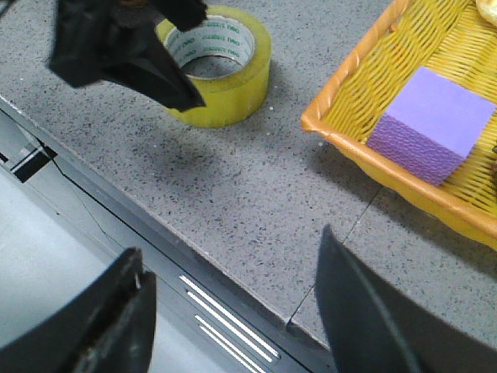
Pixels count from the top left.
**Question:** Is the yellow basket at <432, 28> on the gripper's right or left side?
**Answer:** Right.

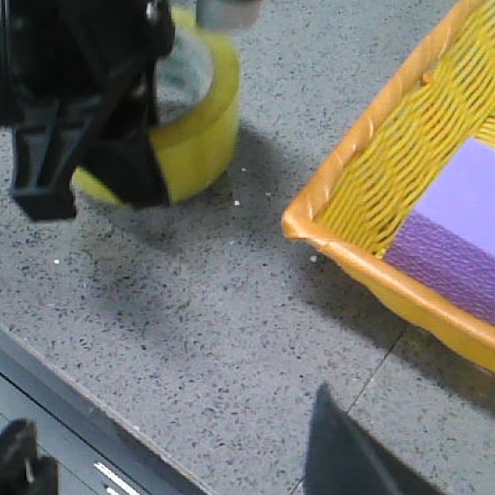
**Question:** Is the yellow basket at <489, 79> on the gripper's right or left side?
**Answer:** Right.

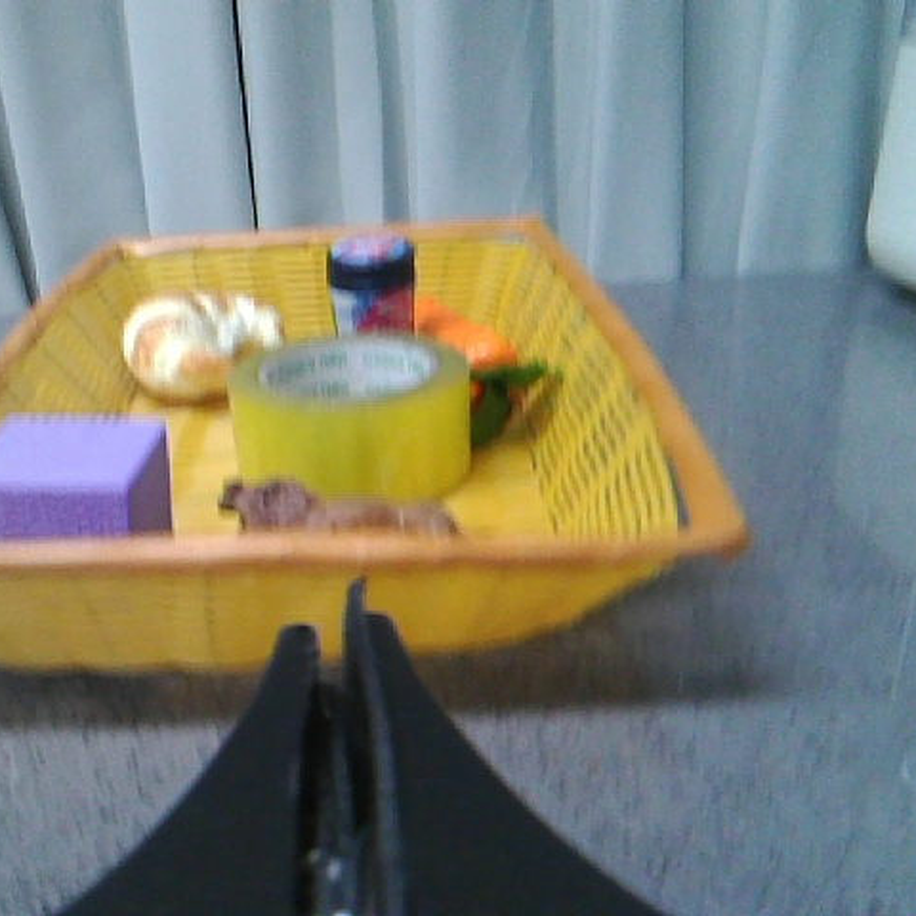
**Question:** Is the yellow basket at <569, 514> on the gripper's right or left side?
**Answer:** Right.

